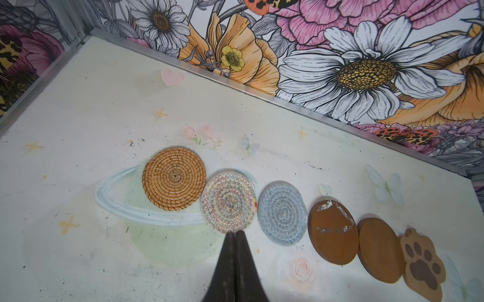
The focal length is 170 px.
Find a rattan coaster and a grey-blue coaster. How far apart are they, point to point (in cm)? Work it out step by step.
Rattan coaster: at (174, 174), depth ≈ 30.8 cm
Grey-blue coaster: at (281, 208), depth ≈ 33.3 cm
Difference in the image plane ≈ 21.2 cm
Depth difference = 33.3 − 30.8 = 2.5 cm
Total distance = √(difference in the image plane² + depth difference²) = √(21.2² + 2.5²) = 21.3 cm
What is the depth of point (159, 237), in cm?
27.1
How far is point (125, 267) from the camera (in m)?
0.25
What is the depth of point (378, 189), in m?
0.42
